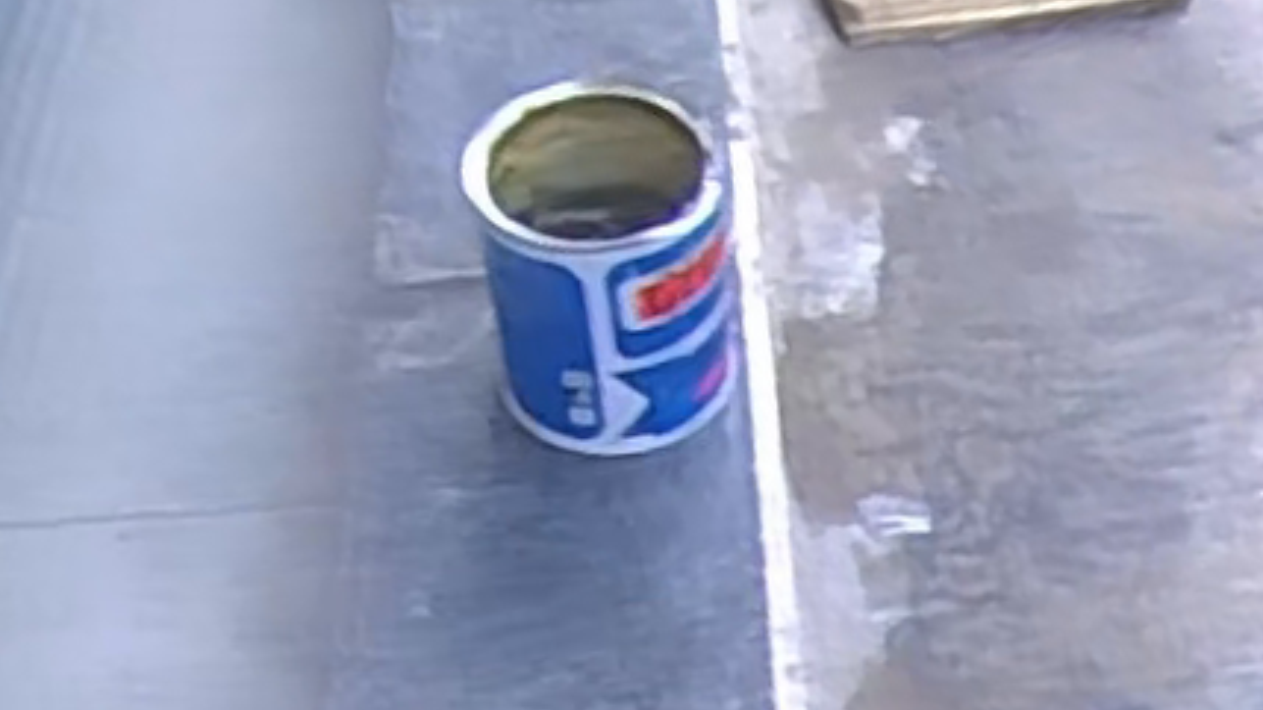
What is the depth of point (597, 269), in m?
0.759
